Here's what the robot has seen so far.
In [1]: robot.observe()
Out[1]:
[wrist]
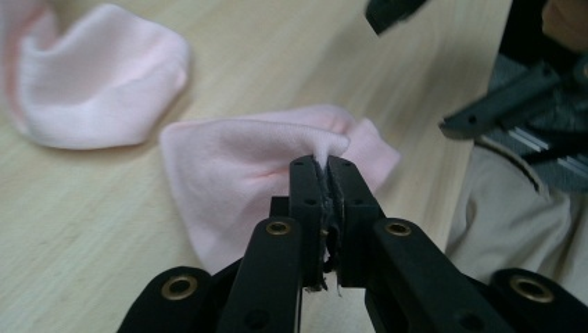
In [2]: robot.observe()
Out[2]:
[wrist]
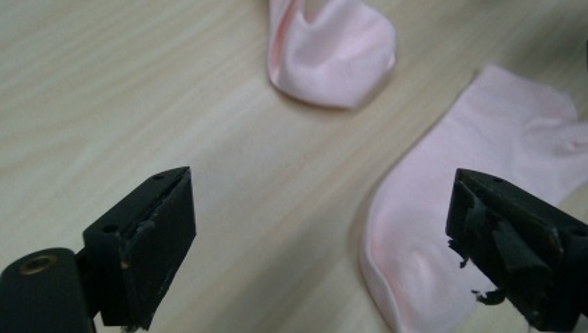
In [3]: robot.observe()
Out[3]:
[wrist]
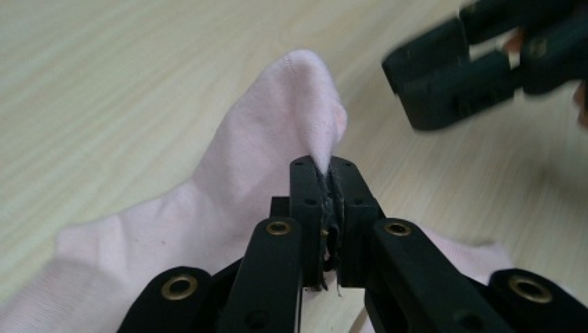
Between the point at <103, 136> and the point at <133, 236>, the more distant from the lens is the point at <103, 136>.
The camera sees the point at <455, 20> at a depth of thirteen centimetres.
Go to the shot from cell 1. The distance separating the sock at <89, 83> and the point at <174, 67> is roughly four centimetres.
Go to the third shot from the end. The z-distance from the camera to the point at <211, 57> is eighteen centimetres.
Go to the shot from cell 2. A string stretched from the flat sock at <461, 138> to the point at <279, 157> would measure eleven centimetres.
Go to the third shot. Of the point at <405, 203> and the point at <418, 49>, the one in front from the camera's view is the point at <418, 49>.
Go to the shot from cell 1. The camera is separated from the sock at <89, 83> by fourteen centimetres.
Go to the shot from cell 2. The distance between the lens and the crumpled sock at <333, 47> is eighteen centimetres.
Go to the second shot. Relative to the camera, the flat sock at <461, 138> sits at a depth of eighteen centimetres.
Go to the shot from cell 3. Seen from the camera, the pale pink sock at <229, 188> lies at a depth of fifteen centimetres.
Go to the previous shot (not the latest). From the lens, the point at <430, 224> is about sixteen centimetres away.
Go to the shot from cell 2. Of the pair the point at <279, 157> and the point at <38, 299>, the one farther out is the point at <279, 157>.
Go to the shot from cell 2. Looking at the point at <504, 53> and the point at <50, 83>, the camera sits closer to the point at <50, 83>.
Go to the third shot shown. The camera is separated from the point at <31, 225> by fifteen centimetres.
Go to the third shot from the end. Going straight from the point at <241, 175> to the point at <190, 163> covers two centimetres.
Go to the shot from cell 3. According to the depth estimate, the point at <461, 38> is fourteen centimetres from the camera.
